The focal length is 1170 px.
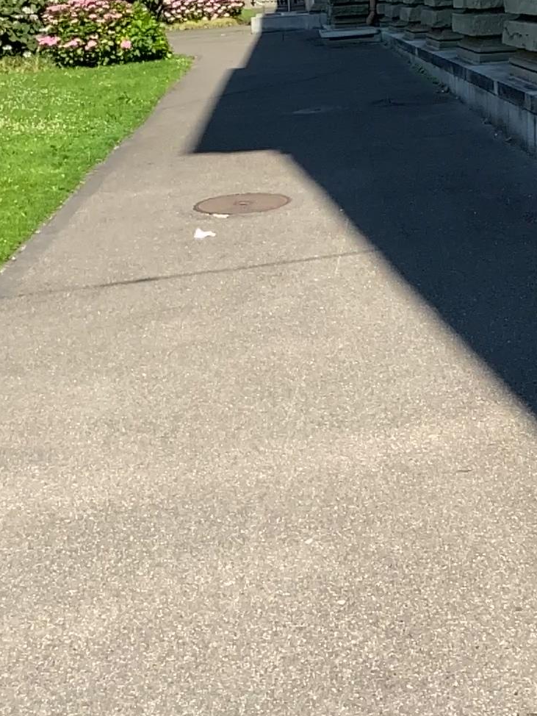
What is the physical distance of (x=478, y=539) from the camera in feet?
10.3

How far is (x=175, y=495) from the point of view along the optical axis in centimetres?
358

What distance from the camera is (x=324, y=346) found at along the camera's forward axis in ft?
15.5

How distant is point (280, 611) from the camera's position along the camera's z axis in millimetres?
2899

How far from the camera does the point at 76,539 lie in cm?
335

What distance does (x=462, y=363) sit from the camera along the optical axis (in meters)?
4.48

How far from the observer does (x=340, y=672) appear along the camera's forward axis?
2.63m

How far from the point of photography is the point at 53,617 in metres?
2.96

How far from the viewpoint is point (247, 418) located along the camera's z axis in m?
4.12
